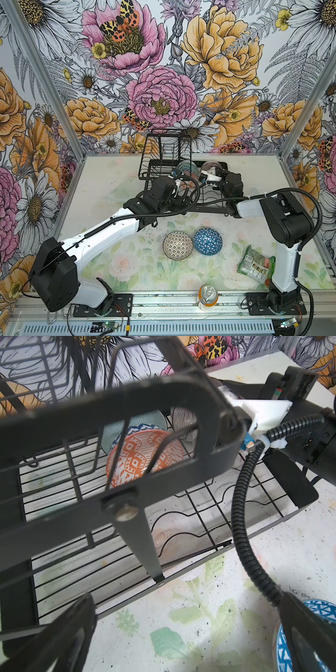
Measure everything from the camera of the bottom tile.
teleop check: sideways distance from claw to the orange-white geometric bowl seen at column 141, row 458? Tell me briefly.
3.0 inches left or so.
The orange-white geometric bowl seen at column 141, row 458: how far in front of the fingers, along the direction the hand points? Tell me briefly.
10.2 inches along the approach axis.
